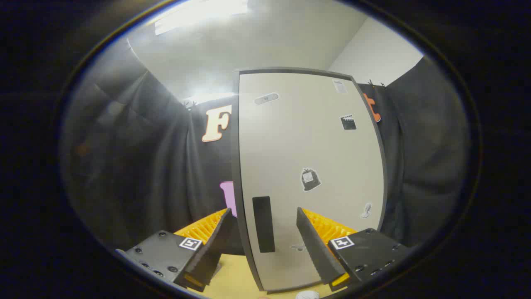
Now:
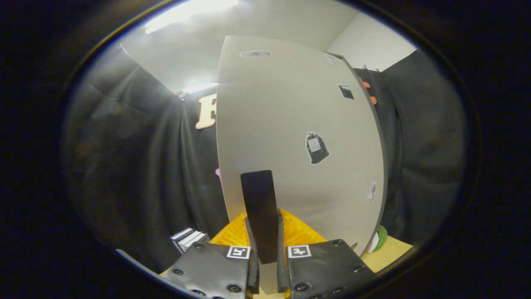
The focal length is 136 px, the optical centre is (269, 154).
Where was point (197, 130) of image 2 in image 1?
[203, 143]
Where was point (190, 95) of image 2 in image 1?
[197, 106]
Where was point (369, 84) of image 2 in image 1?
[374, 101]
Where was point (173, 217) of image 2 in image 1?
[175, 226]
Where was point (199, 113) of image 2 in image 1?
[206, 126]
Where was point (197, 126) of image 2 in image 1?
[203, 139]
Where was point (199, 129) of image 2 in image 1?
[205, 142]
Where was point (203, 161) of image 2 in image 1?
[208, 174]
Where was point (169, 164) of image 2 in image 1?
[174, 174]
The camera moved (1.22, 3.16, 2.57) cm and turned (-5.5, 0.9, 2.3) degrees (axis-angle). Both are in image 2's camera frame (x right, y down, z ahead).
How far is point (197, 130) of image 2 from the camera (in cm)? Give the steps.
Match in image 1: (203, 143)
Lens distortion: too large to triangulate
Estimated depth: about 76.8 cm
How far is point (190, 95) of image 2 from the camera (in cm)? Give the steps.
Match in image 1: (197, 106)
Lens distortion: too large to triangulate
Estimated depth: about 85.8 cm
